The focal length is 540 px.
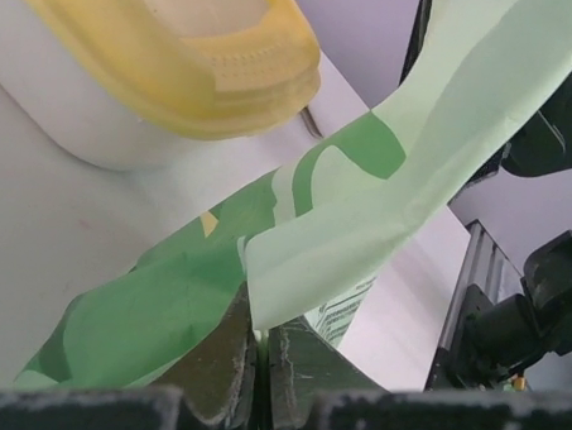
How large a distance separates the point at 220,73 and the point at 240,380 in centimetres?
27.1

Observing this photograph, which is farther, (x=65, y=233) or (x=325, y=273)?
(x=65, y=233)

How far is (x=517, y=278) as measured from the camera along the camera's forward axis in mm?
840

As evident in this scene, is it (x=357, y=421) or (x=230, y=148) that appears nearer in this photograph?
(x=357, y=421)

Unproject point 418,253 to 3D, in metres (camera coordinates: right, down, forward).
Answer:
(0.152, 0.045, 0.628)

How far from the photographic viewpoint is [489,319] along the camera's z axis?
0.561 m

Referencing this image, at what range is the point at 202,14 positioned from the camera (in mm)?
476

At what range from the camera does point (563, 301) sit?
499 mm

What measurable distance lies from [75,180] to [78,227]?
0.114 feet

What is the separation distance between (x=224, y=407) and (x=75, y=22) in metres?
0.250

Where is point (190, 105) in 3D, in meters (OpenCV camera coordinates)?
(-0.052, -0.059, 0.292)

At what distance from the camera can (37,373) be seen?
9.06 inches

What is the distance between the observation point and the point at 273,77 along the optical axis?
0.382m

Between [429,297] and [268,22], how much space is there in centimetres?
32.4

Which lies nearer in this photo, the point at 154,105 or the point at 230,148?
the point at 154,105

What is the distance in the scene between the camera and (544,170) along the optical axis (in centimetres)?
39.9

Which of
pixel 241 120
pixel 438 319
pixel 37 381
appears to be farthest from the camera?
pixel 438 319

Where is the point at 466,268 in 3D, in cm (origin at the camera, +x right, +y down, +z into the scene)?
(23.2, 7.0, 70.3)

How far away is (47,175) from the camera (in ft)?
1.019

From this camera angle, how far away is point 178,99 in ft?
0.941

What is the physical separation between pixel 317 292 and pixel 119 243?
23.0cm

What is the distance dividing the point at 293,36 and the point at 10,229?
0.282m

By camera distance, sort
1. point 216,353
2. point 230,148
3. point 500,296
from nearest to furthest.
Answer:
point 216,353 → point 230,148 → point 500,296
